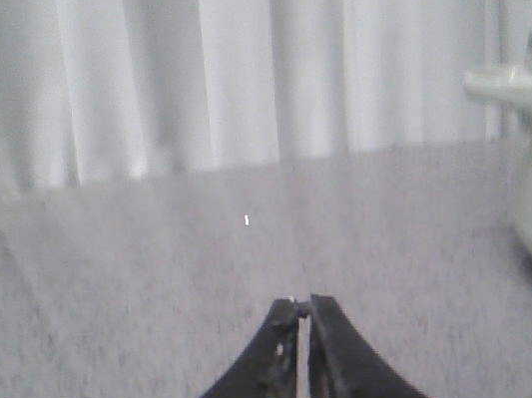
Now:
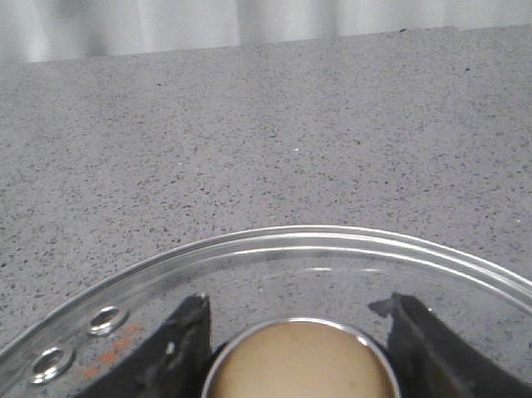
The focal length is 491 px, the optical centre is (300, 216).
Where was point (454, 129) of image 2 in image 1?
[426, 193]
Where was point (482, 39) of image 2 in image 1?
[449, 148]
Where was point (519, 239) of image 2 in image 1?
[459, 237]
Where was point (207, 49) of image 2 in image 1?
[256, 163]
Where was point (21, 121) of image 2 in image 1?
[136, 204]
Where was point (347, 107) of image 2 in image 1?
[355, 186]
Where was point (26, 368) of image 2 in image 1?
on the gripper
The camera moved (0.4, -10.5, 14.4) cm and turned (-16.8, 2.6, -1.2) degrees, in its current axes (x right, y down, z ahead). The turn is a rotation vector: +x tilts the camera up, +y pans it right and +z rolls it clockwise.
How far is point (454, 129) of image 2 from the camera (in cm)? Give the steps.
In image 1: (426, 193)
Lens distortion: small
With the camera's turn undone = (426, 193) rotated by (16.8, -2.6, 1.2) degrees = (411, 46)
Shift in y = 46 - 129 = -83 px
Pixels from centre = 46 - 216 = -170 px
Depth = (focal length * move down - pixels from centre * move ahead) / shift = (491 * (-10.5) - (-170) * 14.4) / (-83) = (-5155.5 - (-2448)) / (-83) = -2707.5 / (-83) = 32.6 cm
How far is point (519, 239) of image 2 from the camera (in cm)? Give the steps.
In image 1: (459, 237)
Lens distortion: small
With the camera's turn undone = (459, 237) rotated by (16.8, -2.6, 1.2) degrees = (440, 94)
Shift in y = 94 - 239 = -145 px
Pixels from centre = 94 - 216 = -122 px
Depth = (focal length * move down - pixels from centre * move ahead) / shift = (491 * (-10.5) - (-122) * 14.4) / (-145) = (-5155.5 - (-1756.8)) / (-145) = -3398.7 / (-145) = 23.4 cm
